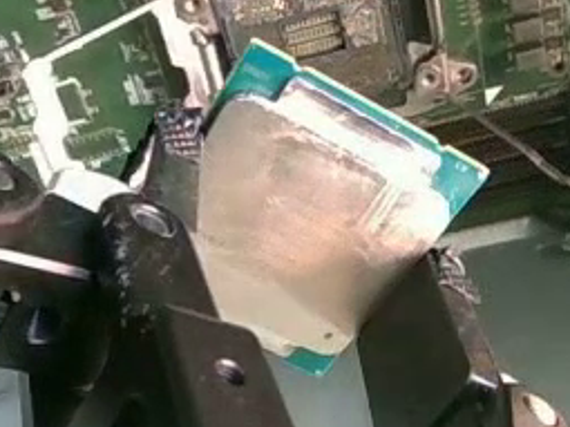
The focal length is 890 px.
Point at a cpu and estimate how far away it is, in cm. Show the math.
Position in the image: (323, 209)
Edges: (200, 155), (399, 271)
Span in pixels = √((399 - 200)² + (271 - 155)²) = 230 px
Actual span ≈ 3.9 cm
Distance = focal length · actual span / span in pixels = 890 · 3.9 / 230 = 15.1 cm
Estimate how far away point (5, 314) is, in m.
0.104
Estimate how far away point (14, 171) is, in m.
0.106
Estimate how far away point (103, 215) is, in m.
0.113
